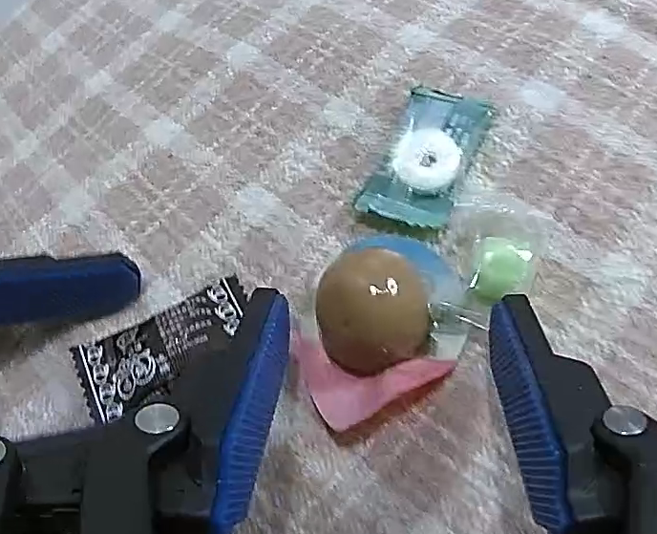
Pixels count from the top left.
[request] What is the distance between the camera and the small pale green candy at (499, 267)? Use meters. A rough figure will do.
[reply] 0.14 m
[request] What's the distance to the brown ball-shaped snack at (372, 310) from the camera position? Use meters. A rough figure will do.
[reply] 0.13 m
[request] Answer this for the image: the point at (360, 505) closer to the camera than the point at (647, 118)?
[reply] yes
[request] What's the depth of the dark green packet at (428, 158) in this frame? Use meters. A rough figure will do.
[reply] 0.15 m
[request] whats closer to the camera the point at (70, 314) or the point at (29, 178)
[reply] the point at (70, 314)
